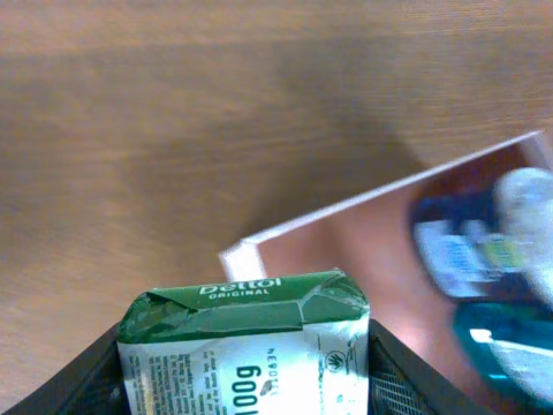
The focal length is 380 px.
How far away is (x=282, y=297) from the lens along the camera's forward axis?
8.1 centimetres

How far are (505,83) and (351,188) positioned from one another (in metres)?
0.190

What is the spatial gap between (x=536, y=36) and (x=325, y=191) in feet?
0.908

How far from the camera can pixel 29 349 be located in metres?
0.223

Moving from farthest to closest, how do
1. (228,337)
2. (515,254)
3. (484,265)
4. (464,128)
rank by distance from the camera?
(464,128)
(484,265)
(515,254)
(228,337)

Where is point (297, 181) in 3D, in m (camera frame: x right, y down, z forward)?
(0.016, -0.020, 0.290)

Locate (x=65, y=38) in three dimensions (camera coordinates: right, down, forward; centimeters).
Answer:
(-15.9, -12.7, 26.8)

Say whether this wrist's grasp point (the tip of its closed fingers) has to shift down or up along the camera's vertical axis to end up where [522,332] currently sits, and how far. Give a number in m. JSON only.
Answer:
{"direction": "down", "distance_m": 0.042}

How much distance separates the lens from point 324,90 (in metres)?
0.311

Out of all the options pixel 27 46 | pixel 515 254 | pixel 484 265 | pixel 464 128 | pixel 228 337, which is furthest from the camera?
pixel 464 128

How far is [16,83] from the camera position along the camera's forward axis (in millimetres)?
253

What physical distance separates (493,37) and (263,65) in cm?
22.9

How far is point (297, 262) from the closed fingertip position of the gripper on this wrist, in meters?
0.183

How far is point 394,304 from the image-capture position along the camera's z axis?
0.288m

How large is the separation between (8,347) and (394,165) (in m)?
0.305

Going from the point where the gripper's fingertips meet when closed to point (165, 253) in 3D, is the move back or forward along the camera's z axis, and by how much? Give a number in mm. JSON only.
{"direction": "forward", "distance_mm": 161}

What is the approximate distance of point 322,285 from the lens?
0.274ft

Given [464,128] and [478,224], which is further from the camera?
[464,128]

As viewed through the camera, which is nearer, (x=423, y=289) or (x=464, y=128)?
(x=423, y=289)

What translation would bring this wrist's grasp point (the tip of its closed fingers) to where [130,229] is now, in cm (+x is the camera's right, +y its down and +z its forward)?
(-9.3, -1.8, 15.8)

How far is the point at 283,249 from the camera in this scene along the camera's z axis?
0.275m

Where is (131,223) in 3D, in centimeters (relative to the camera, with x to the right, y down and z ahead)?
(-10.1, 1.1, 25.4)

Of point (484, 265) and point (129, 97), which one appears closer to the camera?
point (484, 265)

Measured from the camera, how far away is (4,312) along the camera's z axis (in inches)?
8.82

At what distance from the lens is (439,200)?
0.274m

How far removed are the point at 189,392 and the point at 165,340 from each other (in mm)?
12

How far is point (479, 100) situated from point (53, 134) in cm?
35.4
